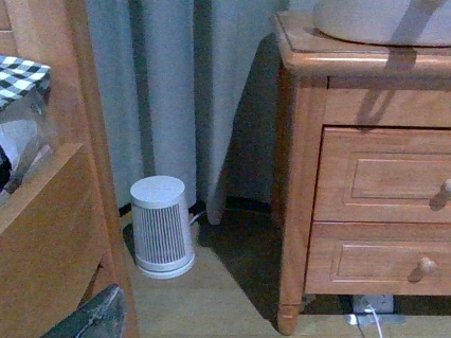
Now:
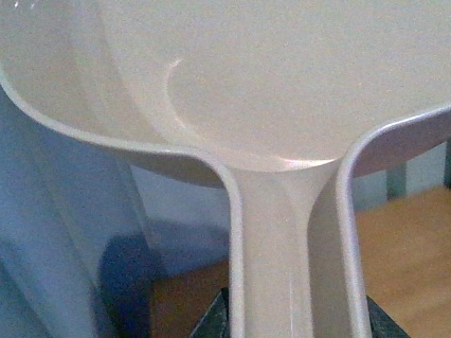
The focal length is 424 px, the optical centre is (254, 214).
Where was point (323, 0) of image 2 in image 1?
out of view
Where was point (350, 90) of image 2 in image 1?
out of view
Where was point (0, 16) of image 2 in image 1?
out of view
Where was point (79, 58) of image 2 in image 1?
out of view
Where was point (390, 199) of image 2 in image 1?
out of view
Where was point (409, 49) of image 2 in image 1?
out of view
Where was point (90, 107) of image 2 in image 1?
out of view
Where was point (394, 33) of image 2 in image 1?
out of view
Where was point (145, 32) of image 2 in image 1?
out of view
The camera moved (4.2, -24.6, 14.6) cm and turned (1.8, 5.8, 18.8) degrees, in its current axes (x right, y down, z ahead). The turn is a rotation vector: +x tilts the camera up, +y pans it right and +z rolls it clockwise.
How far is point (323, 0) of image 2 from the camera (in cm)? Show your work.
Same point in image 1: out of view, so can't triangulate
Depth: about 18.4 cm
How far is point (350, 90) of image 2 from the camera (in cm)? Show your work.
Same point in image 1: out of view, so can't triangulate
Depth: about 17.3 cm
